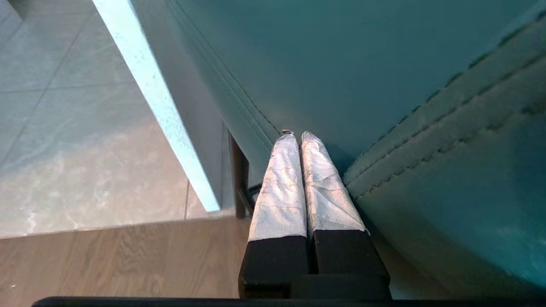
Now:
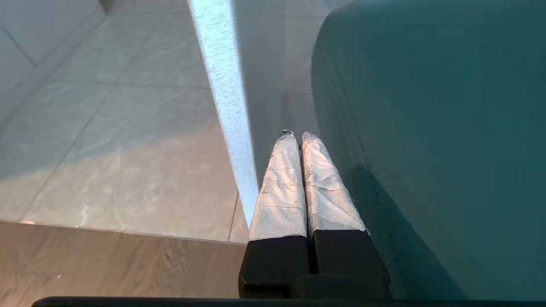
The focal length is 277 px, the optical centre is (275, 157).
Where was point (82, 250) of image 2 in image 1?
[35, 256]
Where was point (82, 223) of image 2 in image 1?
[30, 231]
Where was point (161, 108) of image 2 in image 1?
[100, 106]
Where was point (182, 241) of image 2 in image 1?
[140, 227]
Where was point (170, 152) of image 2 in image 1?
[115, 147]
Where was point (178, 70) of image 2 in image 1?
[113, 67]
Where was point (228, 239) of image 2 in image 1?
[185, 217]
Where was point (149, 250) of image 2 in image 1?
[107, 242]
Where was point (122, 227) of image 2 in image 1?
[75, 226]
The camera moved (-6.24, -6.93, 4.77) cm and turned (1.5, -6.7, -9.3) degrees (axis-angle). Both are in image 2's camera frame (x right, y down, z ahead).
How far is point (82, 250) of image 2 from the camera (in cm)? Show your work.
Same point in image 1: (35, 256)
Lens distortion: too large to triangulate
Depth by eye ≈ 74.0 cm
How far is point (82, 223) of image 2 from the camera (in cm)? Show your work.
Same point in image 1: (30, 231)
Lens distortion: too large to triangulate
Depth by eye ≈ 78.6 cm
